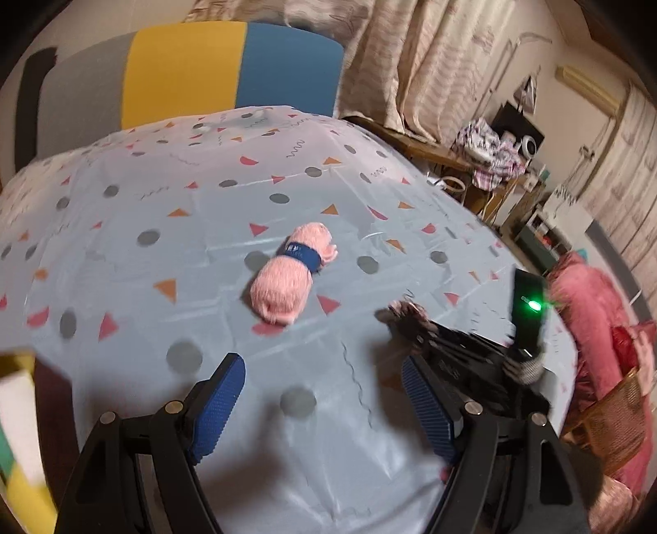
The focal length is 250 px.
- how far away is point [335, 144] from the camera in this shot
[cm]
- ~48.0 centimeters
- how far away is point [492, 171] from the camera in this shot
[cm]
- ~122.8 centimeters
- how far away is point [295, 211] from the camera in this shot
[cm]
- ~35.7 centimeters
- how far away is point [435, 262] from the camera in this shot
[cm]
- ~37.1 centimeters
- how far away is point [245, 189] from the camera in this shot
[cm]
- ~36.5 centimeters
